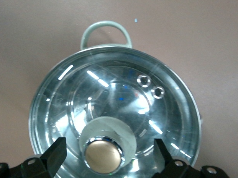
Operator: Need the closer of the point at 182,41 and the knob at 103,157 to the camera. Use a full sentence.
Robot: Between the point at 182,41 and the knob at 103,157, the lens is nearest to the knob at 103,157.
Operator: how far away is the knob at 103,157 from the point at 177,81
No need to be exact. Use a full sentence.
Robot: As the crow flies, the point at 177,81 to the knob at 103,157 is 0.13 m.
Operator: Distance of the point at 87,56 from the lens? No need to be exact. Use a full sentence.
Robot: Relative to the camera, the point at 87,56 sits at a depth of 0.20 m.
